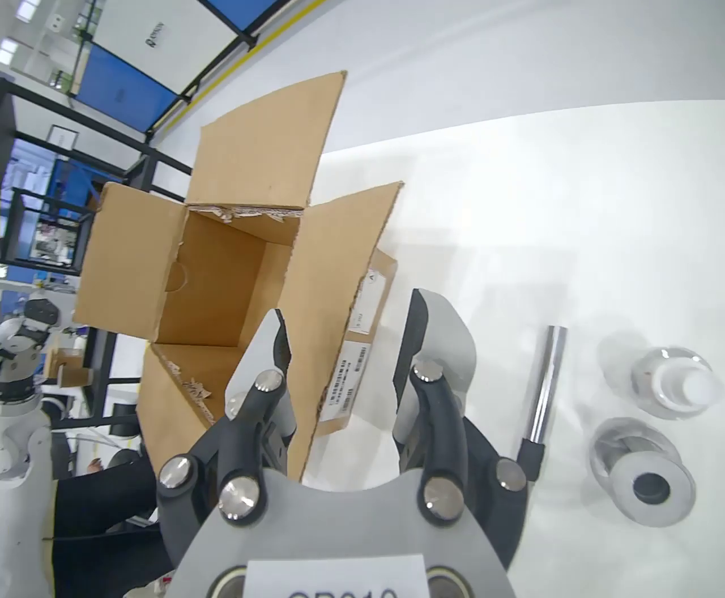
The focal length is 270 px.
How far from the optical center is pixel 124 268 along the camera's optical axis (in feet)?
1.366

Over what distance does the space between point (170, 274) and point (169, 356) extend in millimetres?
129

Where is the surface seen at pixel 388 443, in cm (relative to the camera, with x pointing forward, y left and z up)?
(32.6, -3.9, -17.0)

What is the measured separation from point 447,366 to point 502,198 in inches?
10.44

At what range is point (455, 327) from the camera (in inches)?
3.89

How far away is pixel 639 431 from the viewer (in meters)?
0.189

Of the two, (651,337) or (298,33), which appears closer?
(651,337)

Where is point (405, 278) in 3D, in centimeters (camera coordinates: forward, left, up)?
(34.5, -6.2, 2.6)

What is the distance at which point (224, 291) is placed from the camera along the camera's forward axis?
500mm

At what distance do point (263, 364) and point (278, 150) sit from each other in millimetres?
244

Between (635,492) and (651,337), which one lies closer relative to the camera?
(635,492)

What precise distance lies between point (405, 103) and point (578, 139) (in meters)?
1.159

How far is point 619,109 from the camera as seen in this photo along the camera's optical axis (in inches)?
8.97

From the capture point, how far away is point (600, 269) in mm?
226

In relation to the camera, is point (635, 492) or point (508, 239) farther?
point (508, 239)

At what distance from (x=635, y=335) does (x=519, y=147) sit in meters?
0.212

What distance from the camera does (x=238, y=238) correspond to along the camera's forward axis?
488mm

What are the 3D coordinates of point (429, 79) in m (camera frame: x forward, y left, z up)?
(1.107, -0.314, 0.943)

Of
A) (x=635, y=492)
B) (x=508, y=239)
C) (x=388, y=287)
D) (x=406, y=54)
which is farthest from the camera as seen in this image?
(x=406, y=54)

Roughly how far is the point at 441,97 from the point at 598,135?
105.8 cm

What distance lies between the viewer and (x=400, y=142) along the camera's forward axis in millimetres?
384

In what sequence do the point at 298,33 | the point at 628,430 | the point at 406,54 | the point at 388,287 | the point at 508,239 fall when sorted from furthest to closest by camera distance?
the point at 298,33
the point at 406,54
the point at 388,287
the point at 508,239
the point at 628,430

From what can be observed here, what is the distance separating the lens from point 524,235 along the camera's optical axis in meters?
0.268
